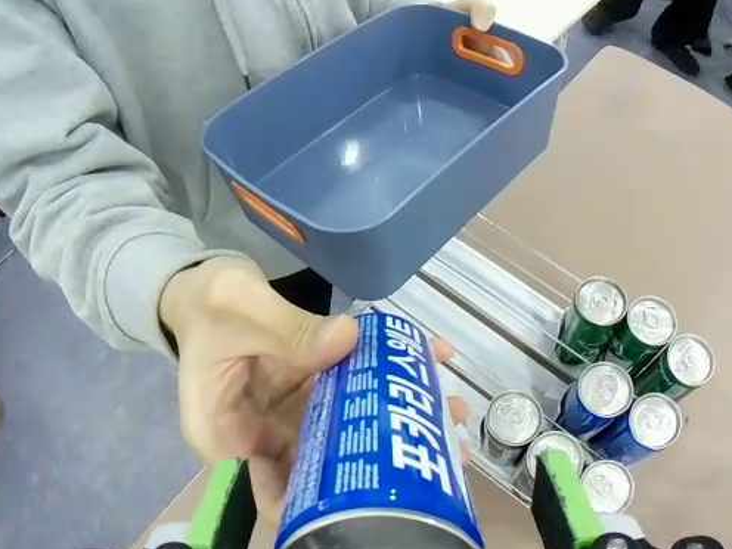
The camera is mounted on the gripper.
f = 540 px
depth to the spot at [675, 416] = 0.41 m
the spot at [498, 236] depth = 0.68 m
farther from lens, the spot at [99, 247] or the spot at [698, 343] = the spot at [698, 343]
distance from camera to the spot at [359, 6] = 0.54 m
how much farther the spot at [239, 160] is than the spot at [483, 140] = 0.09 m
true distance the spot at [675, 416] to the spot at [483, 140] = 0.30 m
